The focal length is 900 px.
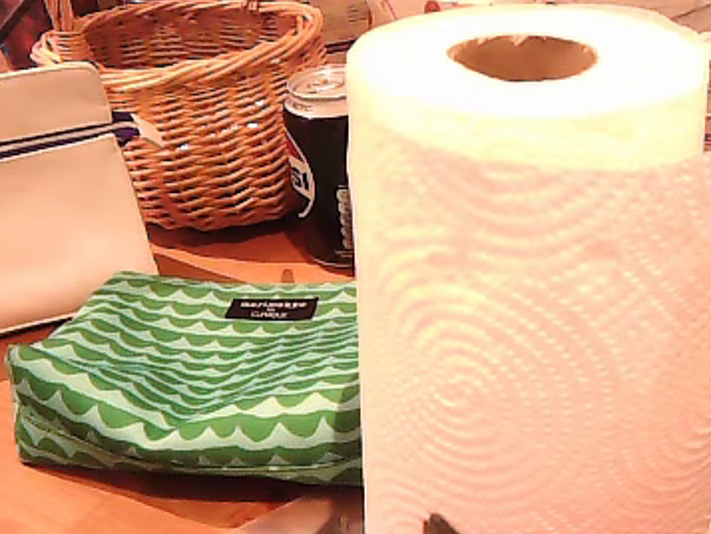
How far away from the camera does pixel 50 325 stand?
22.26 inches

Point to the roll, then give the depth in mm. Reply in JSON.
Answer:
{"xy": [578, 331], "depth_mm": 205}

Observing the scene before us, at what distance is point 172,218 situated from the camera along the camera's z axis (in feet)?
2.048

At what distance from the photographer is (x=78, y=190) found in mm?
548

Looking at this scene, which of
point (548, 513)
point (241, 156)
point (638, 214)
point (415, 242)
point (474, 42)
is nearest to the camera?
point (638, 214)

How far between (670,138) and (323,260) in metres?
0.386

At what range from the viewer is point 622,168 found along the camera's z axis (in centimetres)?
18.4

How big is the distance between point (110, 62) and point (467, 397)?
1.919ft

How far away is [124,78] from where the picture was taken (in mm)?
572

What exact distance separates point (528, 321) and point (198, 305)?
341 millimetres

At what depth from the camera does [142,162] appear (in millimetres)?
595

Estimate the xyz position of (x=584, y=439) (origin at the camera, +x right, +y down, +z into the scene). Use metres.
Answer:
(0.058, 0.043, 0.223)

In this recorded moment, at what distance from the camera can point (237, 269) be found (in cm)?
59.9

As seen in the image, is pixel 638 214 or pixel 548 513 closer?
pixel 638 214

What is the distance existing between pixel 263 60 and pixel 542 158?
40.5 centimetres

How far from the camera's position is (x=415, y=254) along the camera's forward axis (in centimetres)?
21.8

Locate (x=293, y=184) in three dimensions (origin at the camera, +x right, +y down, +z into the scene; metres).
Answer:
(-0.038, -0.051, 0.569)

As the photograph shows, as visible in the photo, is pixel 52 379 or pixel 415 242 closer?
pixel 415 242
